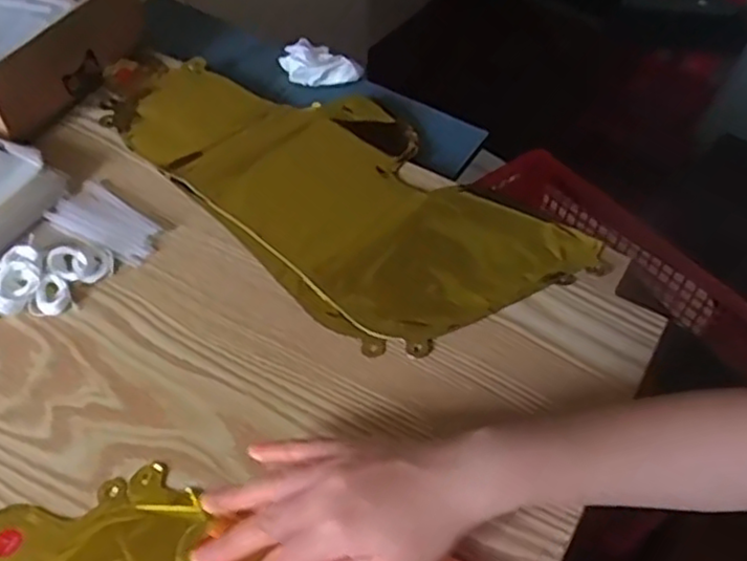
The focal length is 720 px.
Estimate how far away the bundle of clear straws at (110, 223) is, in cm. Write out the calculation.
Edge pixels: (60, 199), (145, 259)
Physical span ≈ 7.7 cm
Apparent span = √((145 - 60)² + (259 - 199)²) = 104 px
Distance = focal length · physical span / apparent span = 720 · 7.7 / 104 = 53.3 cm
